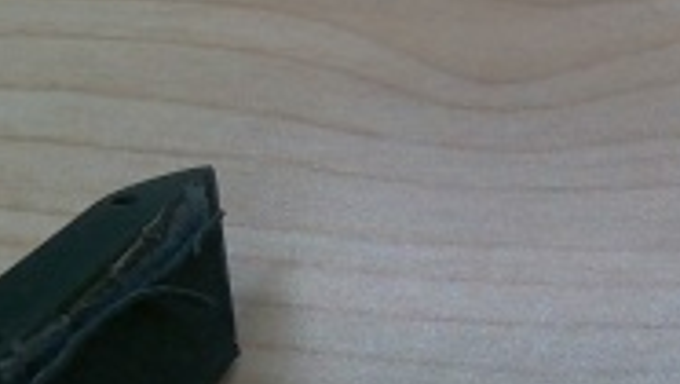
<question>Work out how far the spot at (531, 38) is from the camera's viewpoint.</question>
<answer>Approximately 12.4 centimetres.</answer>
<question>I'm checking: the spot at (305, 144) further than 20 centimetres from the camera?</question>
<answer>no</answer>
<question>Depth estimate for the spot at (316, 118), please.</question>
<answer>Depth: 12.4 centimetres.</answer>
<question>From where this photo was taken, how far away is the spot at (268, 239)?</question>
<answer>Approximately 11.6 centimetres.</answer>
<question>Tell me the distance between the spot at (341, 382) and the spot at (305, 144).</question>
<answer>It comes to 3.7 centimetres.</answer>
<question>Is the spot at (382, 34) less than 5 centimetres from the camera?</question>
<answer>no</answer>
